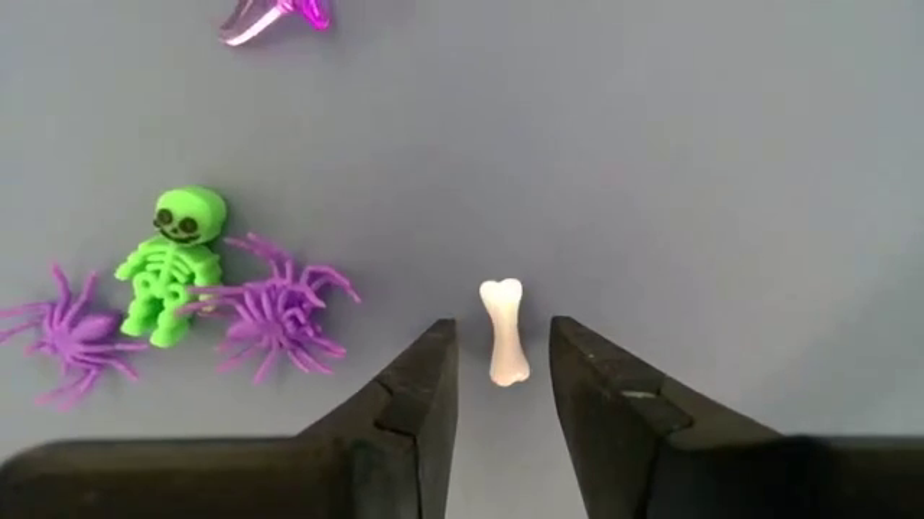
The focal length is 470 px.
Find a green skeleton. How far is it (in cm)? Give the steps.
Position in the image: (171, 265)
Edges: (133, 336), (217, 193)
Span in the image = √((217 - 133)² + (336 - 193)²) = 166 px
Physical span ≈ 3.5 cm
Depth = focal length × physical span / span in the image = 470 × 3.5 / 166 = 9.9 cm
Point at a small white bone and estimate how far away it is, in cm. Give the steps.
Position in the image: (504, 330)
Edges: (500, 282), (510, 385)
Span in the image = √((510 - 500)² + (385 - 282)²) = 103 px
Physical span ≈ 2.4 cm
Depth = focal length × physical span / span in the image = 470 × 2.4 / 103 = 11.0 cm
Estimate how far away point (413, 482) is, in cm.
5.0
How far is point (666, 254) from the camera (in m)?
0.107
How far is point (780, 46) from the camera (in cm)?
9.8
